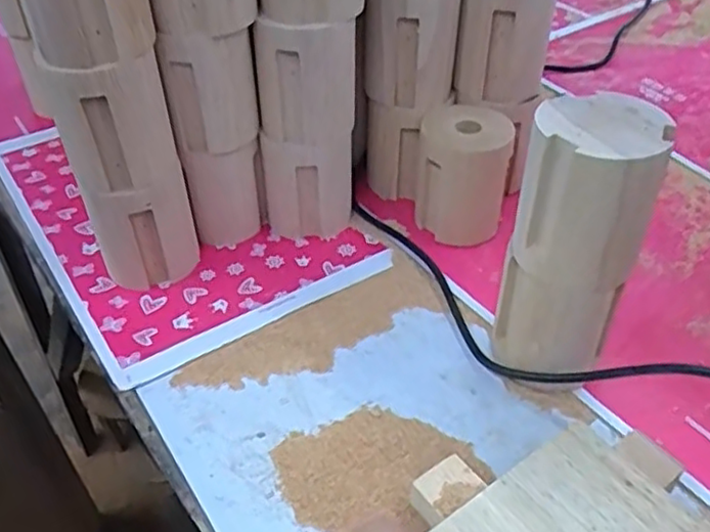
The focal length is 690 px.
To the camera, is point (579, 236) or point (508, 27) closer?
point (579, 236)

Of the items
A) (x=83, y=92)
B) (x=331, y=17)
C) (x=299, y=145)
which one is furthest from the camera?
(x=299, y=145)

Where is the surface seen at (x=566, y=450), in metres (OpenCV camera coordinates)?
(0.130, 0.114, 0.426)

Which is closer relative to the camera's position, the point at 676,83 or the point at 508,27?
the point at 508,27

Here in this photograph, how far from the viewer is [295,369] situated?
519 mm

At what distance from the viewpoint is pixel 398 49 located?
0.593 m

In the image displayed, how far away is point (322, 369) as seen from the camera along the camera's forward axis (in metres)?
0.521

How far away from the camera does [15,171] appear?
0.737 m

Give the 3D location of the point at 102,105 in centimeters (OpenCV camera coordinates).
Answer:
(-17.5, -11.1, 48.0)

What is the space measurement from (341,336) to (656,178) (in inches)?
10.23

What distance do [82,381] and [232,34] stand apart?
82.7 centimetres

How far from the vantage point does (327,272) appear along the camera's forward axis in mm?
602

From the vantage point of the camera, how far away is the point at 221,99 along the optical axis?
0.543 meters

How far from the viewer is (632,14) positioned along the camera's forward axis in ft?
3.174

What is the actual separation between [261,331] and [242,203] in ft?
0.427

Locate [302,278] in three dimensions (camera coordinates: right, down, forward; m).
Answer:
(-0.045, 0.011, 0.592)

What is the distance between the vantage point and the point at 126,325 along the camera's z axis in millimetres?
553

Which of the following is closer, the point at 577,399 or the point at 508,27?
the point at 577,399

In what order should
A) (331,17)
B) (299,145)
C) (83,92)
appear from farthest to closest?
1. (299,145)
2. (331,17)
3. (83,92)

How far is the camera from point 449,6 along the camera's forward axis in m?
0.577

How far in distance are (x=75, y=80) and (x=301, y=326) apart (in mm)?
243

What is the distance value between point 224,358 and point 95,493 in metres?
0.854

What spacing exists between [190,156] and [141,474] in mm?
867
